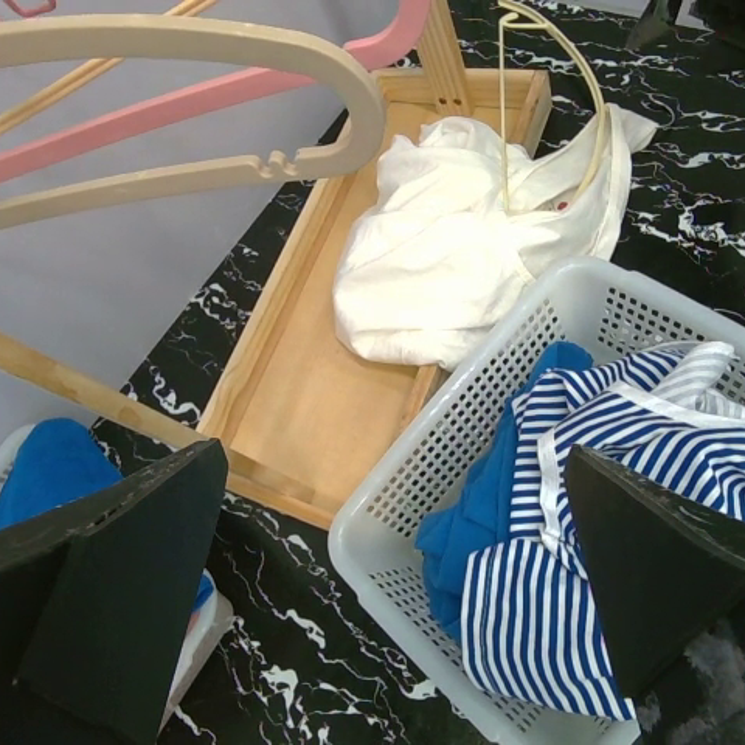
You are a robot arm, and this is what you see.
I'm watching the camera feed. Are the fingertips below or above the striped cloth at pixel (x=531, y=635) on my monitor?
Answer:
The fingertips appear above the striped cloth at pixel (x=531, y=635) in the image.
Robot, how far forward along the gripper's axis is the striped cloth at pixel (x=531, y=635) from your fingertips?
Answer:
Projected onto the approach axis, the distance from the fingertips to the striped cloth comes to 0.043 m.
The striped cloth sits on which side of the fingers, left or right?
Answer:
In the photo, the striped cloth is found to the right of the gripper.
